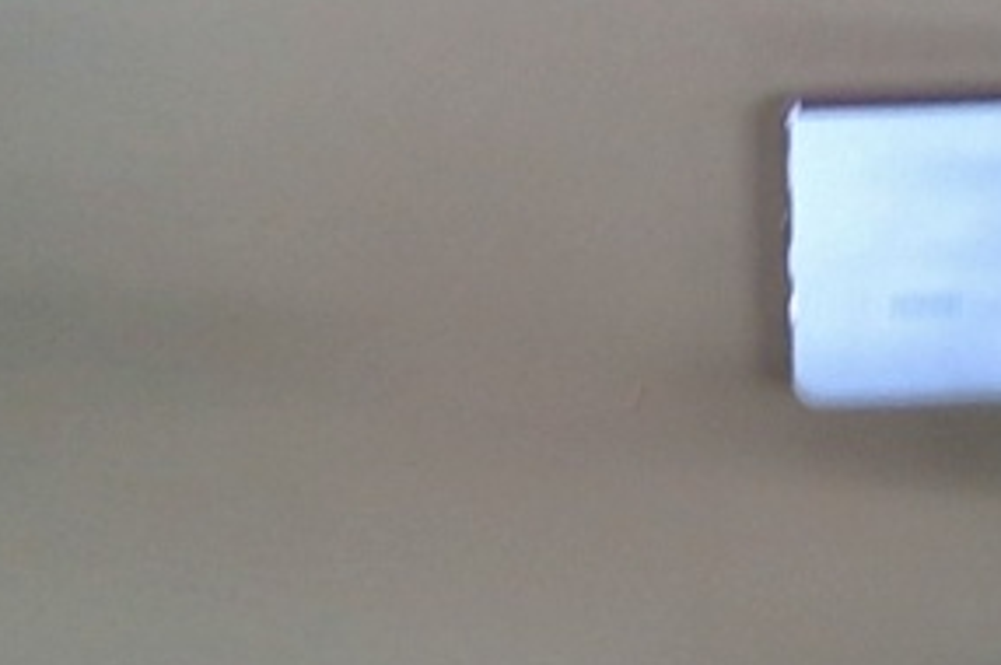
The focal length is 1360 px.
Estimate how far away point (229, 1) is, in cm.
38.0
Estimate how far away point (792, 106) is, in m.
0.375
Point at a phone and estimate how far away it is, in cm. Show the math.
Location: (925, 197)
Edges: (924, 94), (931, 405)
Span in the image = sqrt((931 - 924)^2 + (405 - 94)^2) = 311 px
Actual span: about 9.0 cm
Distance = focal length * actual span / span in the image = 1360 * 9.0 / 311 = 39.4 cm
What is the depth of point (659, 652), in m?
0.432
